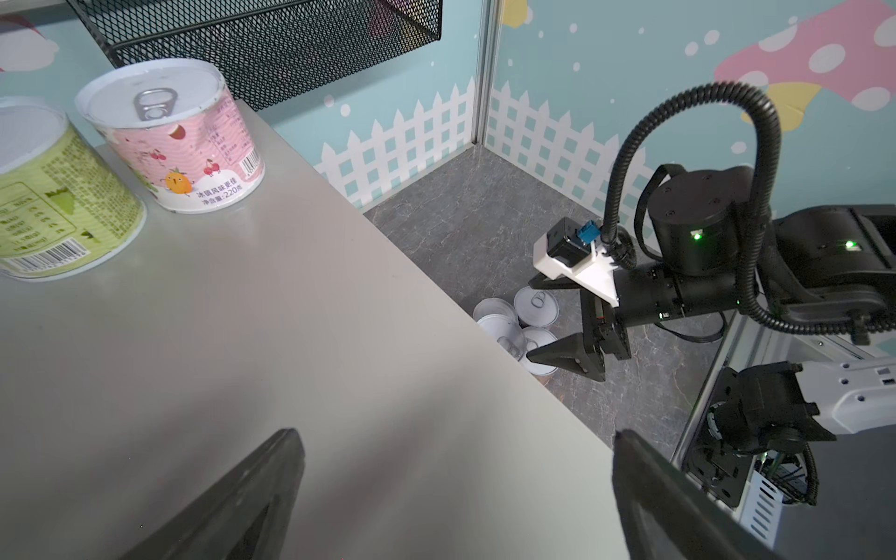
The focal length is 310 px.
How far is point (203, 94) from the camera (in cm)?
19.0
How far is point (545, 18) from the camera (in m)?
0.648
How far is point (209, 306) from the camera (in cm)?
17.6
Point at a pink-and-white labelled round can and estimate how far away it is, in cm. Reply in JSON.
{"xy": [160, 108], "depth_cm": 18.0}
